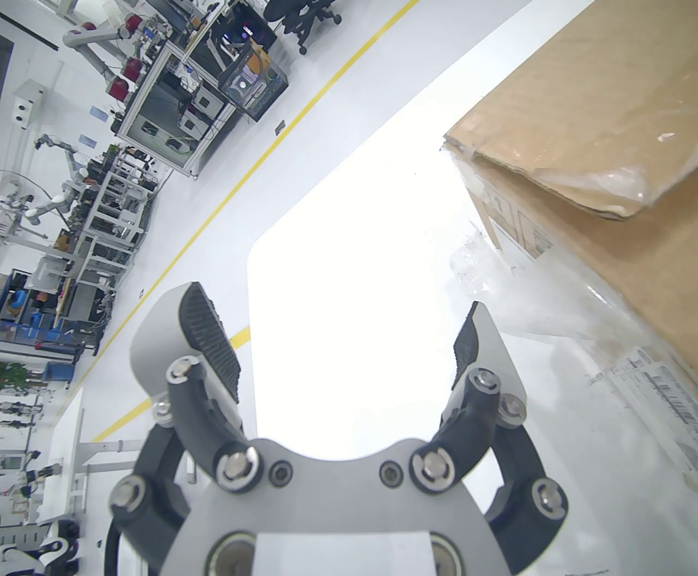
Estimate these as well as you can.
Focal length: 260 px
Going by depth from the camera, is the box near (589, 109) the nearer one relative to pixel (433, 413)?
yes
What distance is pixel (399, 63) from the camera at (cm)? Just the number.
141.9
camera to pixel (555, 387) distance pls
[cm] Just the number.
20.9
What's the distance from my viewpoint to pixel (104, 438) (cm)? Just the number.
258.6
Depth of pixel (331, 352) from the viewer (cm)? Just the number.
36.9
